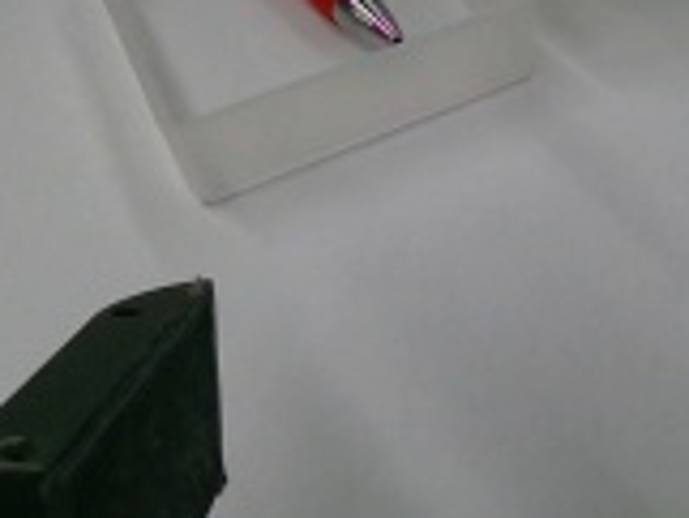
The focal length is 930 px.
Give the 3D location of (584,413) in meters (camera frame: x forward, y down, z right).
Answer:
(0.132, 0.022, 0.035)

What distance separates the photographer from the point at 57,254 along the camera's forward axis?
0.168m

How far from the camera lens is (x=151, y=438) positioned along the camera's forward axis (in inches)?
3.21

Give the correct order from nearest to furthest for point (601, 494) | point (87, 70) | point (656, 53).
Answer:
point (601, 494) → point (656, 53) → point (87, 70)

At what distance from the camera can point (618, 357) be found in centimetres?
13.6

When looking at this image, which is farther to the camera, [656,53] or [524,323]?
[656,53]

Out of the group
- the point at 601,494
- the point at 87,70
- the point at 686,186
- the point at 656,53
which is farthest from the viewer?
the point at 87,70

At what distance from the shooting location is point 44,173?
7.14 inches

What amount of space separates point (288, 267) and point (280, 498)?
0.135 feet

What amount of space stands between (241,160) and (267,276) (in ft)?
0.072

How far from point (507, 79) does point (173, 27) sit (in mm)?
74

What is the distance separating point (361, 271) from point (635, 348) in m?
0.046

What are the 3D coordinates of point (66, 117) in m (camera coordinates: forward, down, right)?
(0.190, -0.028, -0.054)

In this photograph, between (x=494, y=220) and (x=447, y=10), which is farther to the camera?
(x=447, y=10)

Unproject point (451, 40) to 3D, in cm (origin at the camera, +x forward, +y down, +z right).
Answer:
(16.5, -3.9, 1.9)

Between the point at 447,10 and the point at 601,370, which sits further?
the point at 447,10

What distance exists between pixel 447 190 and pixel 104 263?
0.197 feet

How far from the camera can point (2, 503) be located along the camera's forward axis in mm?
66

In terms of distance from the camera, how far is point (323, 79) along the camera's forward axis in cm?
16.0

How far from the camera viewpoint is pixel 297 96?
160 mm

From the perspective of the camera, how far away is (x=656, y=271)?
5.69 inches

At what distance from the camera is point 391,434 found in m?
0.135

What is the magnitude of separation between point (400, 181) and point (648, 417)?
0.061 m
